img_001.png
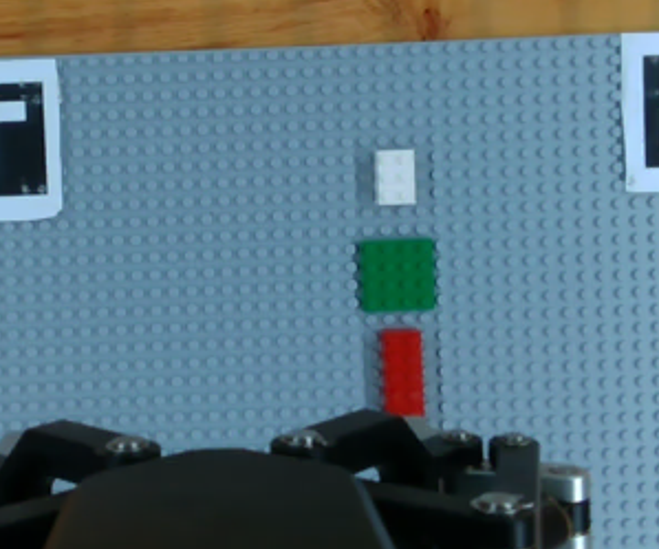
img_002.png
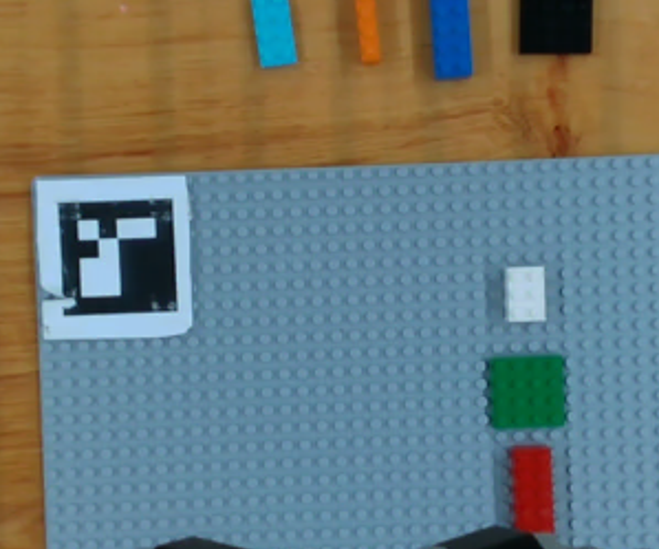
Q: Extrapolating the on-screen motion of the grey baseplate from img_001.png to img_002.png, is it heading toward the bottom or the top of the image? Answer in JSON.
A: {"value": "the bottom"}
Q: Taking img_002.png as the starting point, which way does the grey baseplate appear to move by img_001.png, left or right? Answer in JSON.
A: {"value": "left"}
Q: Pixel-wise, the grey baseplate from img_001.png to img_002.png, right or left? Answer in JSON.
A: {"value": "right"}
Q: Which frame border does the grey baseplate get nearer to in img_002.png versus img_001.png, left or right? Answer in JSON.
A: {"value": "right"}
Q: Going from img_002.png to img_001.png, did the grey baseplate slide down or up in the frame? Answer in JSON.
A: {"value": "up"}
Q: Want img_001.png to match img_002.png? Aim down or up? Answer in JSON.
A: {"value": "up"}
